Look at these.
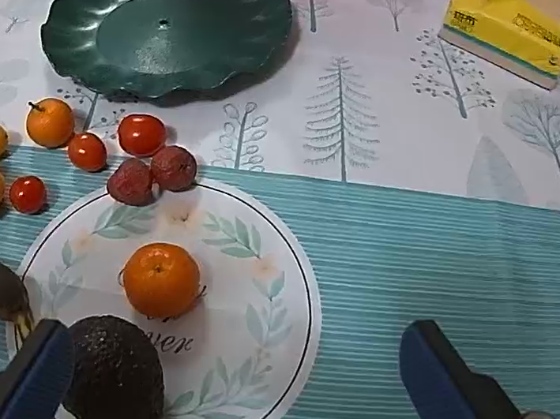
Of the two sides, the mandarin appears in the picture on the left.
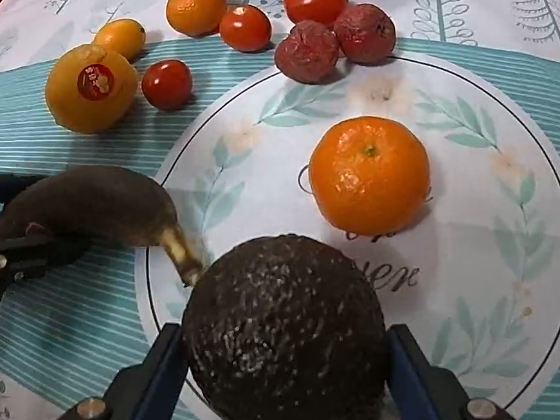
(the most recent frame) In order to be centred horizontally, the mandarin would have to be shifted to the left.
